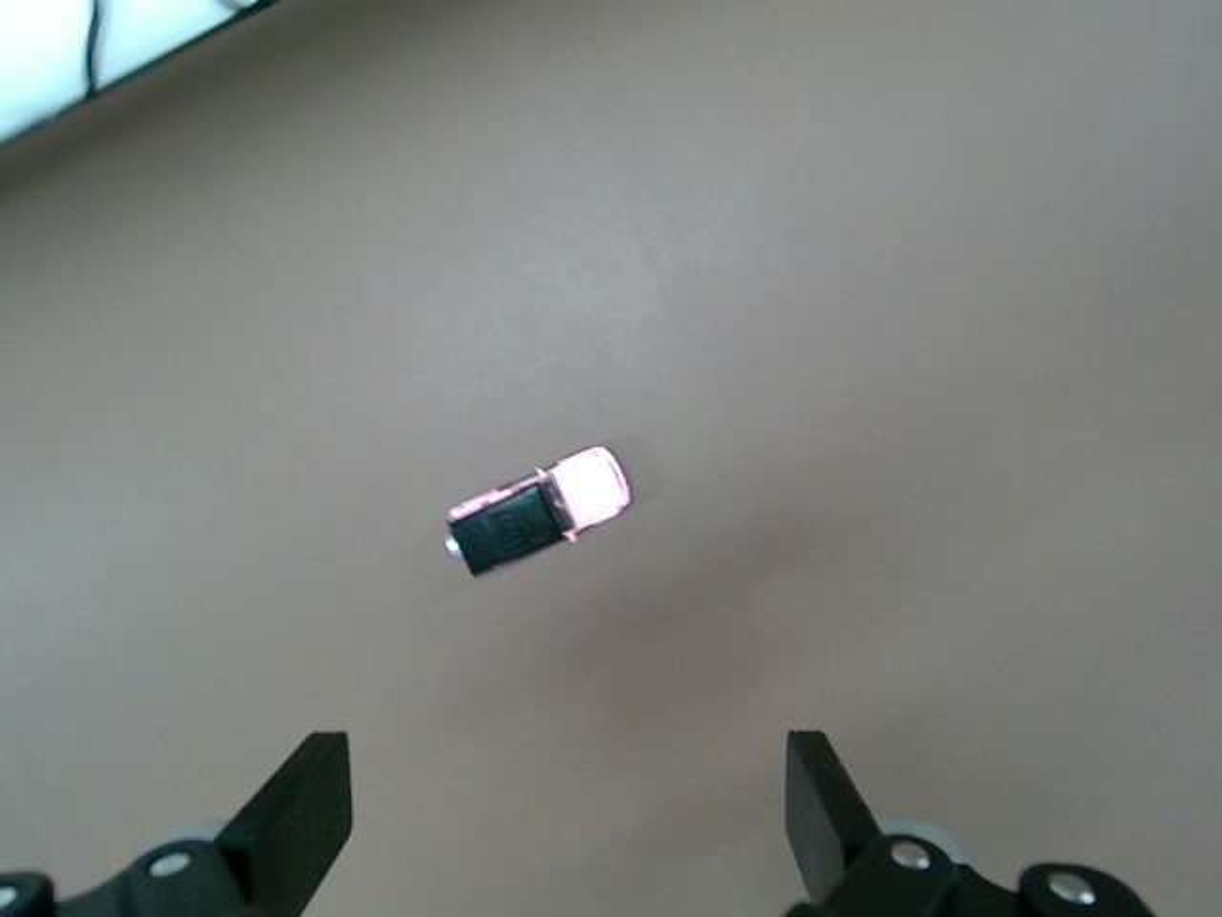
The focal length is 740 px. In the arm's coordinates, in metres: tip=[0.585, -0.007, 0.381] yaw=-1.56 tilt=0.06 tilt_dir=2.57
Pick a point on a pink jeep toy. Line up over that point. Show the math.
Pink jeep toy: pixel (539, 514)
Where the gripper would land: (620, 482)
Error right in the picture ≈ -0.055 m
Error up in the picture ≈ -0.018 m
Picture right, in the arm's axes = (cos(yaw), sin(yaw)) = (cos(-1.56), sin(-1.56)) = (0.011, -1.000)
Picture up, in the arm's axes = (-sin(yaw), cos(yaw)) = (1.000, 0.011)
Move = error right × picture right + error up × picture up = -0.055 × (0.011, -1.000) + (-0.018) × (1.000, 0.011) = (-0.019, 0.055) m
New position = tip + move = (0.585, -0.007) + (-0.019, 0.055) = (0.566, 0.048) m
Distance to move = √((-0.019)² + 0.055²) = 0.058 m
Already lined up (within 0.02 m)? 0.058 ≥ 0.02, so no
